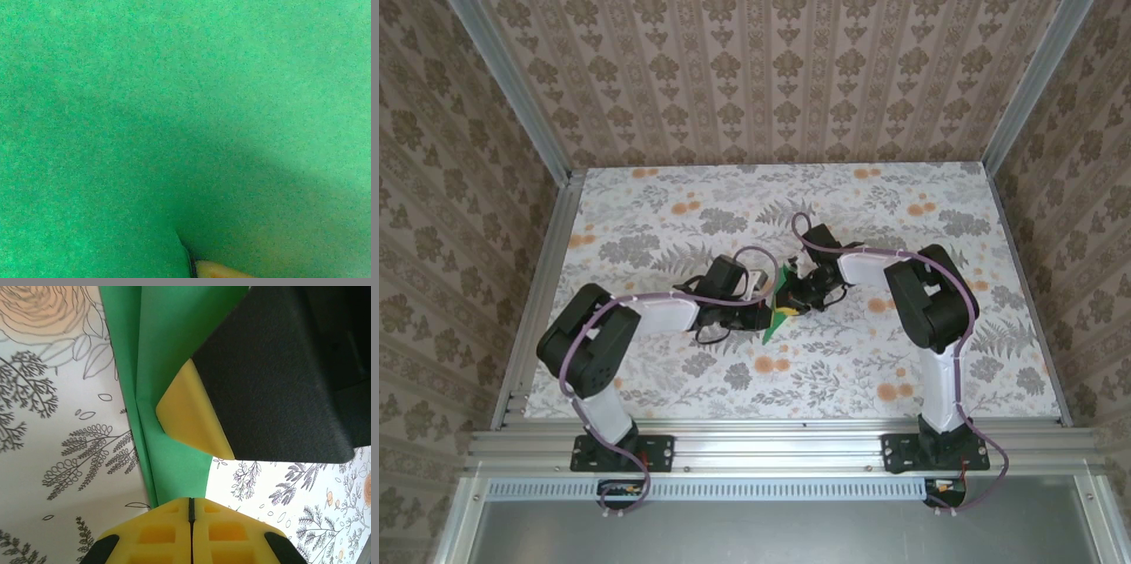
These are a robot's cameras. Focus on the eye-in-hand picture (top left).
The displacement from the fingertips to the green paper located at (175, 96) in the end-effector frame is 0.4 cm to the left, 6.0 cm up and 1.7 cm back.
